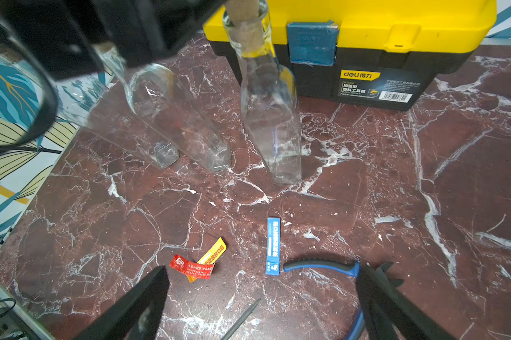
1. To center the gripper on the yellow toolbox located at column 347, row 16, go left or right?
A) right
B) left
A
2. In its own camera frame, must the tool tip rise or drop to point straight at the yellow toolbox located at column 347, row 16?
A) up
B) down
A
3. Tell me the along-axis distance from the gripper's tips to the blue label located at column 273, row 245.
A) 8.1 cm
B) 33.2 cm
C) 67.2 cm
D) 16.4 cm
D
4. how far left or right do the fingers have to go to be in line with the blue label located at column 273, row 245
1.8 cm right
5. What's the camera depth reading for the yellow toolbox located at column 347, row 16?
A) 14.8 cm
B) 35.9 cm
C) 23.1 cm
C
